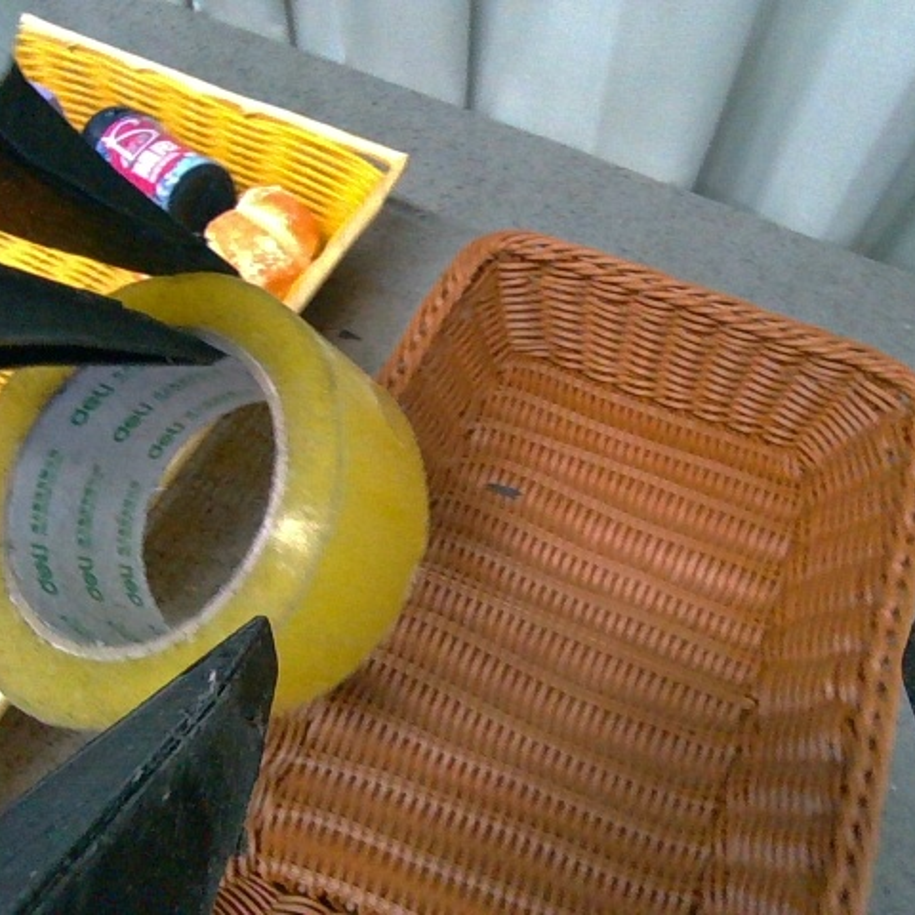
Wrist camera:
the tape observed depth: 9.0 inches
left or right the tape: left
